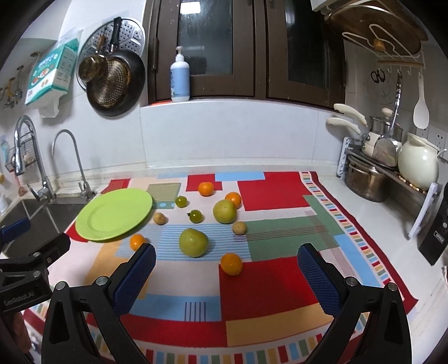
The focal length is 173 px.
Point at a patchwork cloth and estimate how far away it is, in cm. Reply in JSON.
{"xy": [269, 193], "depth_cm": 46.9}
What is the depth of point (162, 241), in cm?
30.9
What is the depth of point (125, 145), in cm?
49.7
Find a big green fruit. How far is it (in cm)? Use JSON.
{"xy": [193, 242], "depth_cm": 26.1}
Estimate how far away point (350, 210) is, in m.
0.390
